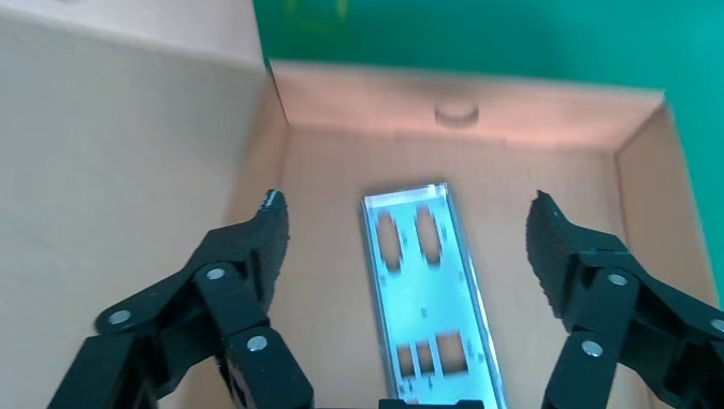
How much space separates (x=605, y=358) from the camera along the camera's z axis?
8.6 centimetres

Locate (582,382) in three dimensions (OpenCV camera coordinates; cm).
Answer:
(3.9, 3.2, 8.1)

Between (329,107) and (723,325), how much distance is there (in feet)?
0.52

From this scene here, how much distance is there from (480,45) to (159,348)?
0.724 feet

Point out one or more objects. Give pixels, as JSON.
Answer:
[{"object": "box floor", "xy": [316, 251]}]

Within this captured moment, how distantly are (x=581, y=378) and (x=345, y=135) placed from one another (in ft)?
0.52

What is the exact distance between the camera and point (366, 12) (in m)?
0.26

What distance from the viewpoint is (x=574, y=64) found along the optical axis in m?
0.25

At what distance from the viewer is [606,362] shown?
85mm

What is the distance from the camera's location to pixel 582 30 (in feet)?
0.84

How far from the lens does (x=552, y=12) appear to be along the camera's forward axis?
0.863 feet

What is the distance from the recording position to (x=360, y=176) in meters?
0.21

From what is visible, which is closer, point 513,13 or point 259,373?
point 259,373

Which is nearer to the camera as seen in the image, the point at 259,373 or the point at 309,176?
the point at 259,373

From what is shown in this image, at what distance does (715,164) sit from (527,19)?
125mm

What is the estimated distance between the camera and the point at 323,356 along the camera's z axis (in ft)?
0.61

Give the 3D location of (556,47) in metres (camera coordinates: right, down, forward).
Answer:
(0.108, -0.087, 0.251)
